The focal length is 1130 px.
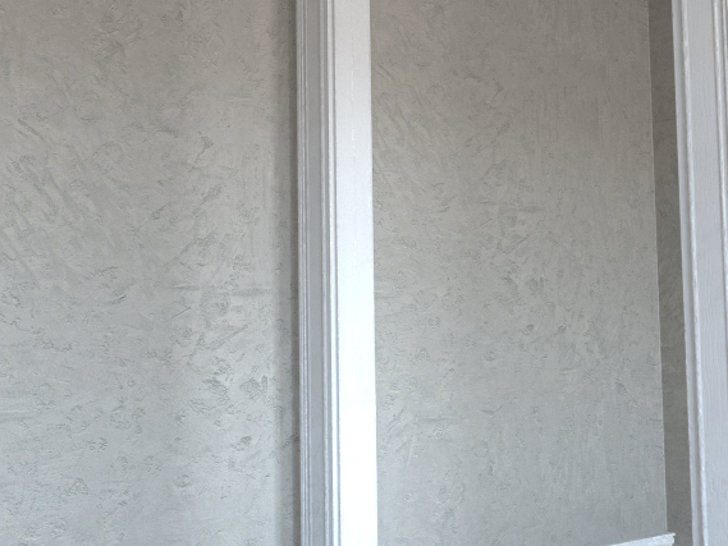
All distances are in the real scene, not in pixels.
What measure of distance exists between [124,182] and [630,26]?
3.11m

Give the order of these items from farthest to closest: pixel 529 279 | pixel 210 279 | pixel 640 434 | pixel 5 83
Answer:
pixel 640 434
pixel 529 279
pixel 210 279
pixel 5 83

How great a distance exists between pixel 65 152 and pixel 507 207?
2.19 meters

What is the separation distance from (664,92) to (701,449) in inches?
132

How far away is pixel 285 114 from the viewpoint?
451 centimetres

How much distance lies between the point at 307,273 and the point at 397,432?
87 centimetres

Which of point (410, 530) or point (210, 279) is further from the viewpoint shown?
point (410, 530)

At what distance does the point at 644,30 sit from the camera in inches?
237

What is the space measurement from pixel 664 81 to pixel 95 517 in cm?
373

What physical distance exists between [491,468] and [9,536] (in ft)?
7.32

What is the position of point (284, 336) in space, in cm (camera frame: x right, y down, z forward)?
(-31, 25, 445)

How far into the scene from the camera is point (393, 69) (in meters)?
4.88

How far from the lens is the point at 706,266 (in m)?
3.00

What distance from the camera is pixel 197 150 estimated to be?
13.9 ft

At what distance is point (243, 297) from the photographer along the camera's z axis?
4.34 meters

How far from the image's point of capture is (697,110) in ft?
9.92

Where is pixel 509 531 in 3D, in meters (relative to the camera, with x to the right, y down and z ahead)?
(0.66, 1.17, 5.18)

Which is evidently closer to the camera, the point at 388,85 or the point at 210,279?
the point at 210,279

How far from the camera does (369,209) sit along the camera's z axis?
438 cm

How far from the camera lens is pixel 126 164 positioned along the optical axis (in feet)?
13.3

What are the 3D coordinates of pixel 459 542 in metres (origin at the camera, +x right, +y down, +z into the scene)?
(0.42, 1.17, 4.98)

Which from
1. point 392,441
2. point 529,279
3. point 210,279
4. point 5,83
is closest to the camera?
point 5,83
